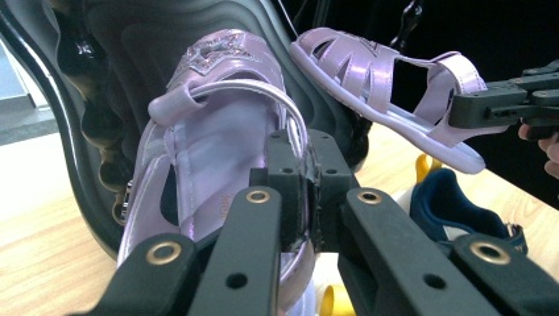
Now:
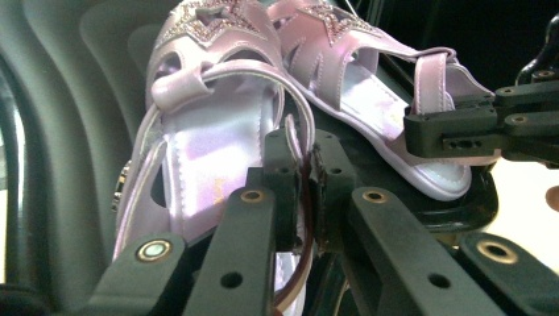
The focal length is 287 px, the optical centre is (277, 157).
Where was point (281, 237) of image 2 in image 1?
on the gripper
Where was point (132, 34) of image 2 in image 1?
[123, 30]
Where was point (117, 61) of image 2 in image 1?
[115, 50]
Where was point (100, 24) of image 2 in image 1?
[100, 21]
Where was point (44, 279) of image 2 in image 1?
[92, 182]
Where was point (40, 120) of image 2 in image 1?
[69, 90]
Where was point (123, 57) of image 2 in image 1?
[118, 47]
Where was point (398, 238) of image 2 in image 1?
on the gripper
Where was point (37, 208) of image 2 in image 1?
[79, 145]
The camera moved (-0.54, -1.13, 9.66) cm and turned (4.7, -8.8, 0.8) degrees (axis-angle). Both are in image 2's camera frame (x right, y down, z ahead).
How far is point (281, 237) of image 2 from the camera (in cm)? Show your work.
In image 1: it moves with the camera, so can't triangulate
Depth ≈ 8.2 cm
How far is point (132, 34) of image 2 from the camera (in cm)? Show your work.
In image 1: (123, 30)
Lens distortion: small
Without the rotation = (123, 30) rotated by (-4.7, 8.8, -0.8) degrees = (178, 66)
Disparity in x = 178 − 132 = 46 px
Pixels from centre = 178 − 277 = -99 px
Depth = (focal length × move right − pixels from centre × move ahead) ÷ disparity = (287 × (-0.54) − (-99) × 9.66) ÷ 46 = (-154.98 − (-956.34)) ÷ 46 = 801.36 ÷ 46 = 17.4 cm
